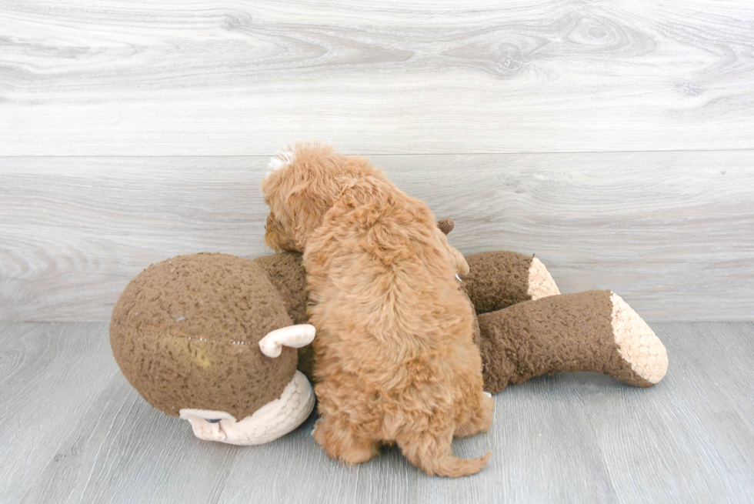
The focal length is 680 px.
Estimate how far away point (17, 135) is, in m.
0.82
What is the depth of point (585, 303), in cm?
73.7
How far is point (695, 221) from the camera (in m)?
0.82
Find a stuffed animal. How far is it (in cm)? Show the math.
Location: (260, 324)
Edge pixels: (114, 343), (648, 328)
Span in pixels = sqrt((648 - 114)**2 + (343 - 328)**2) = 534 px
Actual span ~ 50.0 cm
Depth = focal length * actual span / span in pixels = 680 * 50.0 / 534 = 63.7 cm
